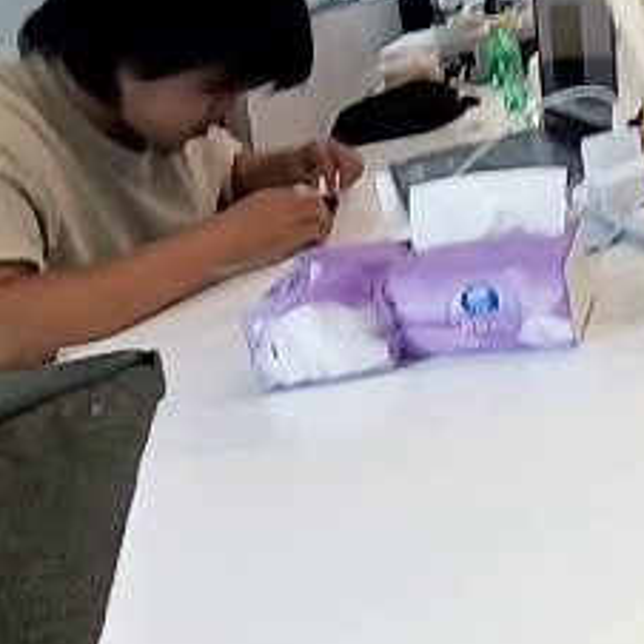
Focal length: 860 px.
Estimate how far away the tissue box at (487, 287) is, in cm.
55.7
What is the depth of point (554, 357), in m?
0.539
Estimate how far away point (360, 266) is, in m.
0.592
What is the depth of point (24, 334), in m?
0.722
